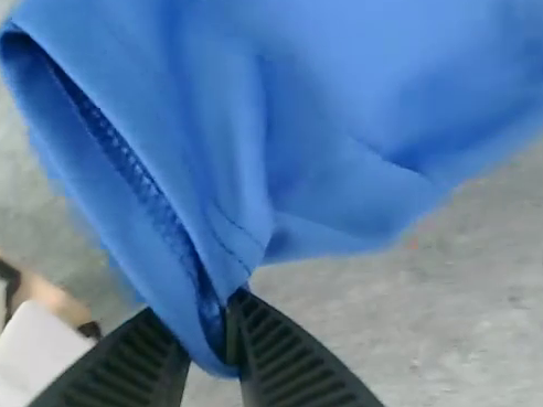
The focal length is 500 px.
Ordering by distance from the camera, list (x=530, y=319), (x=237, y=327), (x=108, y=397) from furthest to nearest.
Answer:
1. (x=530, y=319)
2. (x=237, y=327)
3. (x=108, y=397)

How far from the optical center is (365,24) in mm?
187

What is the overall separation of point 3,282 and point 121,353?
155 mm

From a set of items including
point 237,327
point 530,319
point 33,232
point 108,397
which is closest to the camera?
point 108,397

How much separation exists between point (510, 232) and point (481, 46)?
0.301ft

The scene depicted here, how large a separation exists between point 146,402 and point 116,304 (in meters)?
0.15

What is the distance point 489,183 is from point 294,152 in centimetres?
9.7

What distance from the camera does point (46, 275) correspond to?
8.82 inches

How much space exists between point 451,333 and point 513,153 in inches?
3.80

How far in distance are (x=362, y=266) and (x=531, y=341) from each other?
0.342ft

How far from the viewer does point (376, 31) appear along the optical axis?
0.616 feet

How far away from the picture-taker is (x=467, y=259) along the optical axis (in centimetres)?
24.3

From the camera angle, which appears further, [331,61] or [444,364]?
[444,364]

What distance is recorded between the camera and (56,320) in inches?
8.40

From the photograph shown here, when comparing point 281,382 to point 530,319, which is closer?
point 281,382

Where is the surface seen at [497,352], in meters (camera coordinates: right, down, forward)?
(0.118, 0.078, 0.265)

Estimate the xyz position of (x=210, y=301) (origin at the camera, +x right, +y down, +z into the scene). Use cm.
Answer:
(-1.5, 2.5, 12.5)

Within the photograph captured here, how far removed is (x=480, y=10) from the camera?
19.0 cm

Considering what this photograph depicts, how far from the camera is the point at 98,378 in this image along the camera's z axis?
3.61 inches

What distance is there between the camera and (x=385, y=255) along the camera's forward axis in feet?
0.78

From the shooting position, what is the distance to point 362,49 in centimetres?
18.9

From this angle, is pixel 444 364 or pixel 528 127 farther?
pixel 444 364

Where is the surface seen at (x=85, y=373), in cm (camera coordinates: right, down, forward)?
(-3.5, 3.2, 9.2)
